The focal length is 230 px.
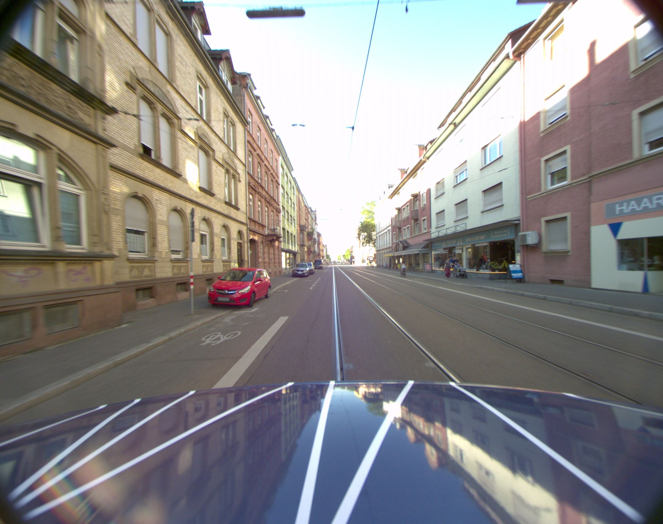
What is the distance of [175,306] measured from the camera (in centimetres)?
944

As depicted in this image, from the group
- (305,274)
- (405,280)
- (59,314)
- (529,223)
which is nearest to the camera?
(59,314)

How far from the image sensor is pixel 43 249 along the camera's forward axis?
4.70m

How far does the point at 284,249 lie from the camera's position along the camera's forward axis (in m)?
30.1

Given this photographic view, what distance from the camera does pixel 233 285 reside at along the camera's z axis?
29.0ft

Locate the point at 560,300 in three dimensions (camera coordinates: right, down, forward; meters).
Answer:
(8.83, 1.38, 9.02)

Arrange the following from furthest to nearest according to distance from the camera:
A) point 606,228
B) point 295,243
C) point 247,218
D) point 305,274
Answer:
point 295,243 > point 305,274 > point 247,218 > point 606,228

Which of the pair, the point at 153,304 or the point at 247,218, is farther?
the point at 247,218

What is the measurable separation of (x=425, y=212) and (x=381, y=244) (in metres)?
26.5

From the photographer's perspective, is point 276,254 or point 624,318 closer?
point 624,318

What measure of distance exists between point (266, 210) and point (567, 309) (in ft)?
76.5

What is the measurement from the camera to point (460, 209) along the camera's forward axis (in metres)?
20.8

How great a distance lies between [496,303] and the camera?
903cm

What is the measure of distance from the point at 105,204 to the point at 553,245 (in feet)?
60.2

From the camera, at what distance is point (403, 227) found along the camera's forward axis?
37218 mm

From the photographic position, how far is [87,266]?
210 inches

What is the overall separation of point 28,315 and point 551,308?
1377 cm

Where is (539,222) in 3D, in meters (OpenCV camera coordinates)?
(11.32, -2.28, 12.74)

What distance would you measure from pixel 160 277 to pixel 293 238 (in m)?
30.1

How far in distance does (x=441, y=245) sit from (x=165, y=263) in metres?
23.5

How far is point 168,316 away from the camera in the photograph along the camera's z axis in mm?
7671

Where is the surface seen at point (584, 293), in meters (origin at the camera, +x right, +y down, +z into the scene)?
(10.81, 1.25, 10.00)

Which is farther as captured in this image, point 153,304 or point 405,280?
point 405,280
